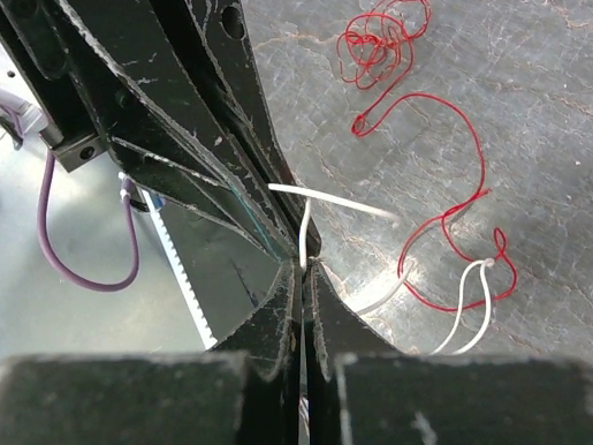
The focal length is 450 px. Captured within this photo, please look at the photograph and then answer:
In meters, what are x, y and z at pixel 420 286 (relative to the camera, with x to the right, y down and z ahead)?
(0.098, 0.050, 0.353)

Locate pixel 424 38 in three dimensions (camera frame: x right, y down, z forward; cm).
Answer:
(11.6, -16.7, 40.1)

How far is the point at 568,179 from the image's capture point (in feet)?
1.042

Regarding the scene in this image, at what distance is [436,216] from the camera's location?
35.9cm

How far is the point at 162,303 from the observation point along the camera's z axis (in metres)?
0.478

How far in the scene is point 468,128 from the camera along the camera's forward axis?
1.189ft

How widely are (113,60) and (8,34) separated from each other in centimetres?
4.0

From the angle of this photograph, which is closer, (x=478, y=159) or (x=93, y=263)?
(x=478, y=159)

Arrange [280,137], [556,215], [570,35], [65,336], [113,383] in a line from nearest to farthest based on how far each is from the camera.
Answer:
[113,383], [556,215], [570,35], [280,137], [65,336]

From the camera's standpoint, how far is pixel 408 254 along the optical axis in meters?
0.364

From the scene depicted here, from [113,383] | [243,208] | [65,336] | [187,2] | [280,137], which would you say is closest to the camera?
[113,383]

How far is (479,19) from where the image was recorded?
0.379 metres

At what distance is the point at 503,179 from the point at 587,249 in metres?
0.076

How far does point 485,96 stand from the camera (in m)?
0.361

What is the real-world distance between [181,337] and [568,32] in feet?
1.430

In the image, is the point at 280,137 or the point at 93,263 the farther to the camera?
the point at 93,263

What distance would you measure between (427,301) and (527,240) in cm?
8.6

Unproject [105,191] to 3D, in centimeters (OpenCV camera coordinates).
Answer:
(-24.0, -3.8, 56.9)

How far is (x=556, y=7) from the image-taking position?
1.143 feet

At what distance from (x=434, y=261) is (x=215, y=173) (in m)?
0.249

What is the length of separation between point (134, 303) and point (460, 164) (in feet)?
1.203

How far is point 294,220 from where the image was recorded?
151mm

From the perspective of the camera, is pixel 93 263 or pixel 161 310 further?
pixel 93 263
